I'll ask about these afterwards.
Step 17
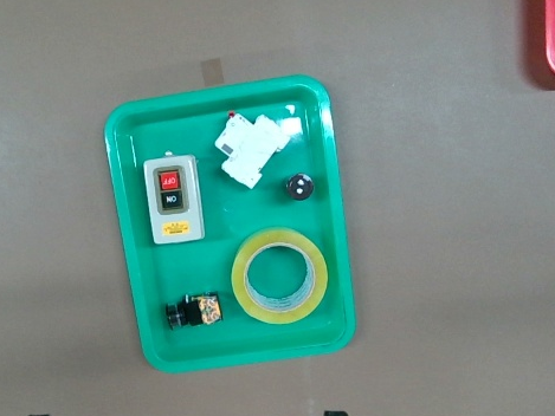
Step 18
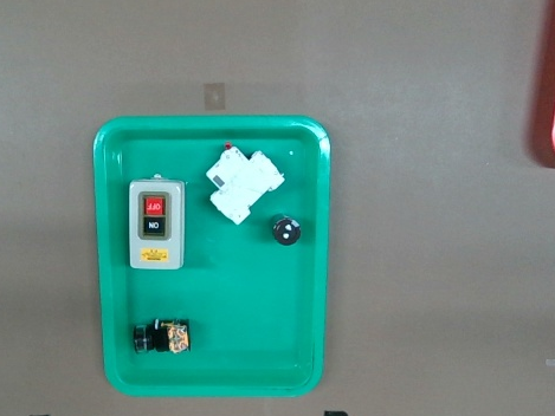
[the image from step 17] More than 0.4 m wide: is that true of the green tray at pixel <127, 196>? No.
